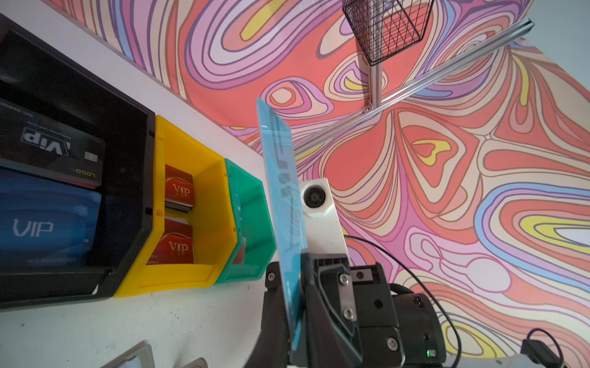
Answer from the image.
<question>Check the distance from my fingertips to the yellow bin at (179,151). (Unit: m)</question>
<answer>0.282 metres</answer>
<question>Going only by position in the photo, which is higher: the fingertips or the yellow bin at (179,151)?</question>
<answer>the yellow bin at (179,151)</answer>
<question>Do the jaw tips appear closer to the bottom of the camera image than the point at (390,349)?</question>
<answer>no</answer>
